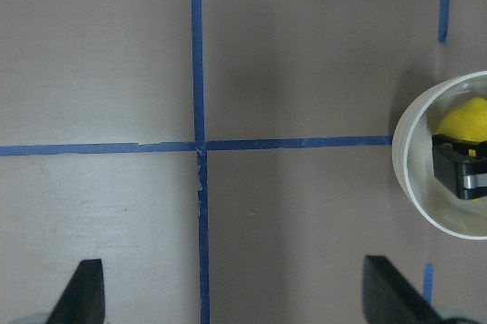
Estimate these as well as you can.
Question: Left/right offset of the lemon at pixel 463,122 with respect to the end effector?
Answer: Right: 0.224 m.

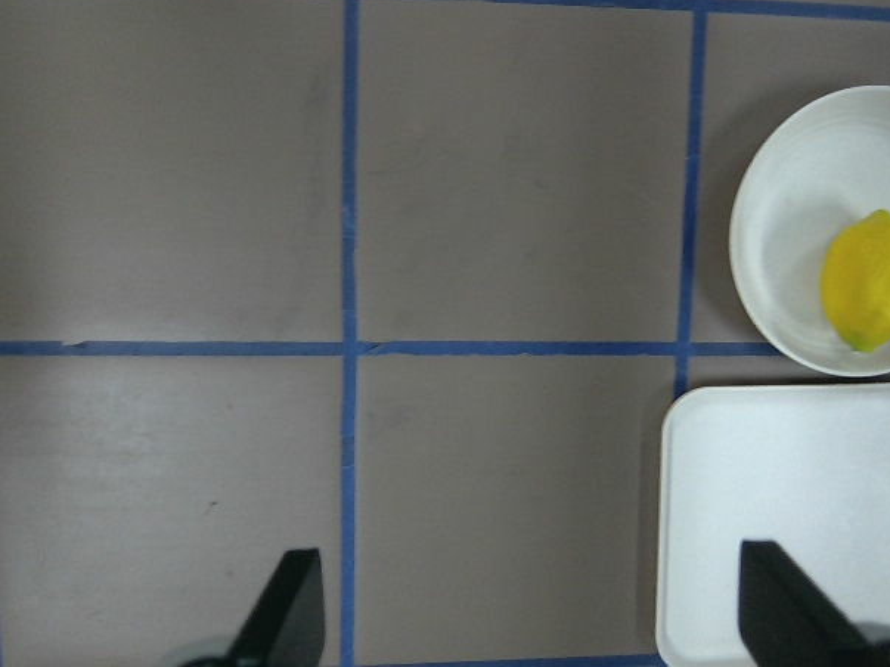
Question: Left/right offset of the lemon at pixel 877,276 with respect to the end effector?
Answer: Right: 0.247 m.

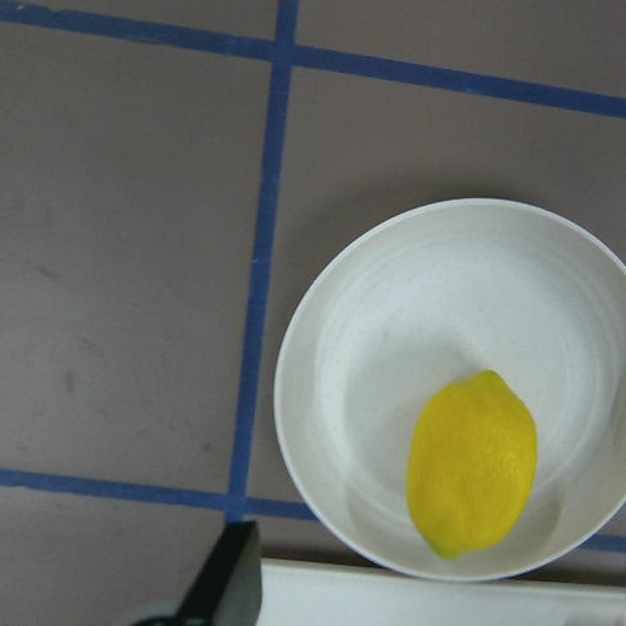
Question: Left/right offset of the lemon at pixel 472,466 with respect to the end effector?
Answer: Right: 0.023 m.

